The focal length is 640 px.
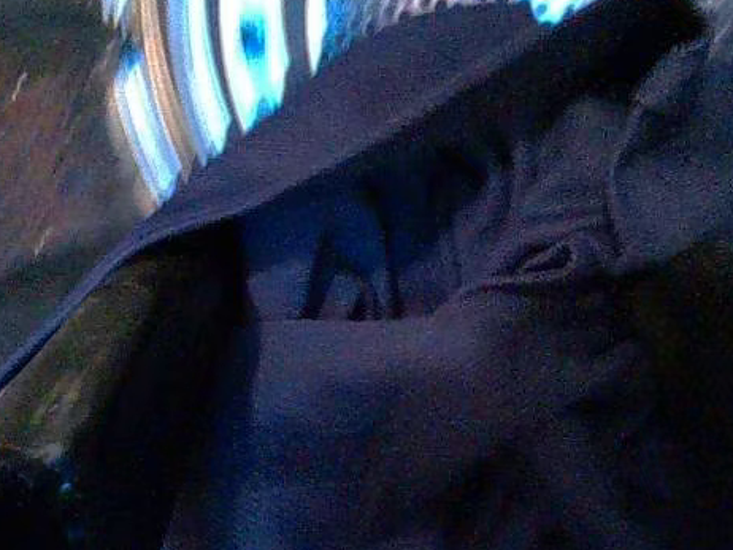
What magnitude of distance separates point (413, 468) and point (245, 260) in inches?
1.44

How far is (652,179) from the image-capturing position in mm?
88

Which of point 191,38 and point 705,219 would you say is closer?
point 705,219

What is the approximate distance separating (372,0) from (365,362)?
42.5 cm

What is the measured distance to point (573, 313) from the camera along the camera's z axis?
8.8 cm

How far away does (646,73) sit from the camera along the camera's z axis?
0.327 feet

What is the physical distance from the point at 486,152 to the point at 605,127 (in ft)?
0.055

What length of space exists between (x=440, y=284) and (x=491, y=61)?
0.108 ft

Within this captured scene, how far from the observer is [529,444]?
8.4cm

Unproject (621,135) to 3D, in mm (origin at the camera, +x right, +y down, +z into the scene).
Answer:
(35, -19, 90)

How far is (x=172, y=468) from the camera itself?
6.8 cm

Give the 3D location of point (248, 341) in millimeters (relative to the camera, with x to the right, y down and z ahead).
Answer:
(-16, 9, 85)

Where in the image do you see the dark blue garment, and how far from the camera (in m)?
[462, 425], 0.080 m

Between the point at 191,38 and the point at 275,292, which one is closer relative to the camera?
the point at 275,292

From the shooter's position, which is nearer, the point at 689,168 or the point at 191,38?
the point at 689,168

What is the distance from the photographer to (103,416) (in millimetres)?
56

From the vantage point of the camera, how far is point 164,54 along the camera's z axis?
43.5cm

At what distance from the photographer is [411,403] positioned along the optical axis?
0.080 m
